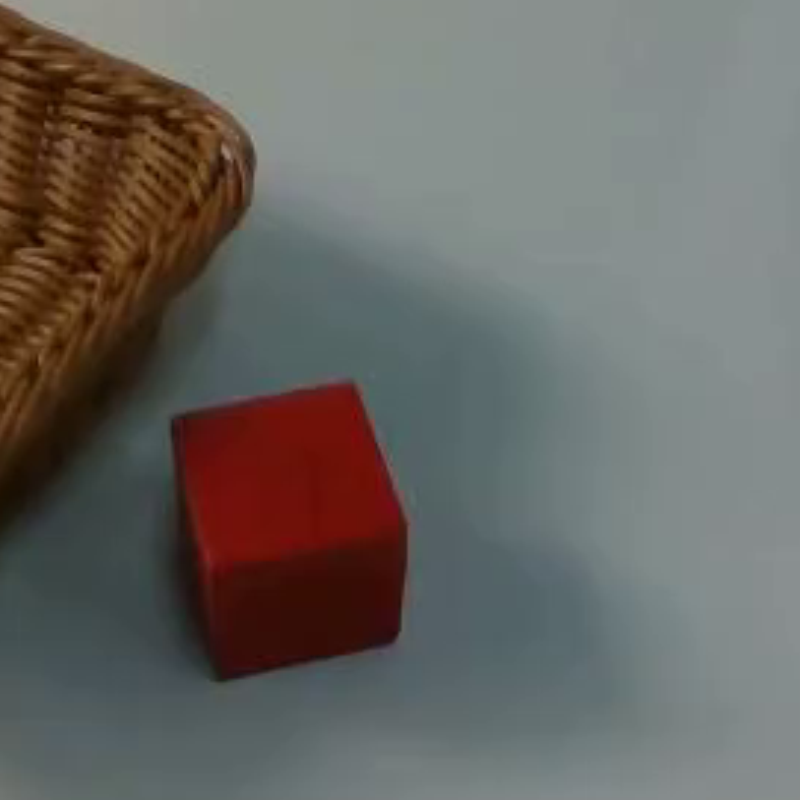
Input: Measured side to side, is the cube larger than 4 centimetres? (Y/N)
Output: Y
